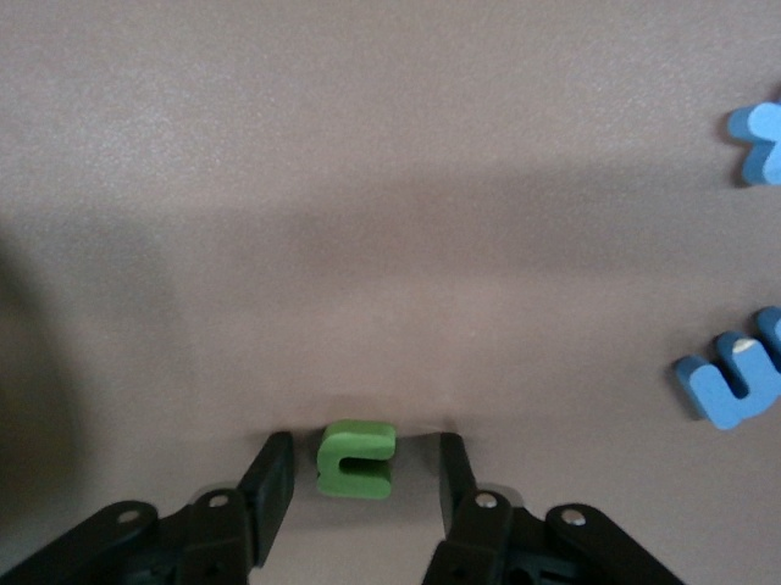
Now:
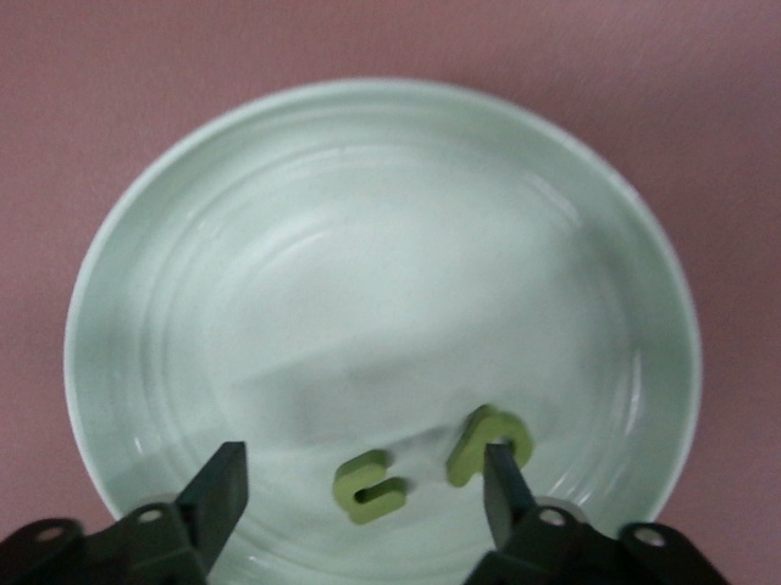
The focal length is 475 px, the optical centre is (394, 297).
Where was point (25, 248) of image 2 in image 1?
out of view
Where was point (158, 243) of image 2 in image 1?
out of view
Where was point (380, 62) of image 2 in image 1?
out of view
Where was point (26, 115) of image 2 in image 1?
out of view
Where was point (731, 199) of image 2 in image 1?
[141, 329]
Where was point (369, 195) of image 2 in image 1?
out of view
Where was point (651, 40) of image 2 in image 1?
[53, 134]
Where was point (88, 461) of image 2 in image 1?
out of view
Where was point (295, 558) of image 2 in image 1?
out of view
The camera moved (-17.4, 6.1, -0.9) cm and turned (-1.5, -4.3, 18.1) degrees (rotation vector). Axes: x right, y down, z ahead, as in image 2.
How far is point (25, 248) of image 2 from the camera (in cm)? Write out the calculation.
Same point in image 1: out of view, so can't triangulate
Estimated depth ≈ 16.3 cm
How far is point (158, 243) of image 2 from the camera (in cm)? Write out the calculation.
Same point in image 1: out of view, so can't triangulate
Estimated depth ≈ 14.9 cm
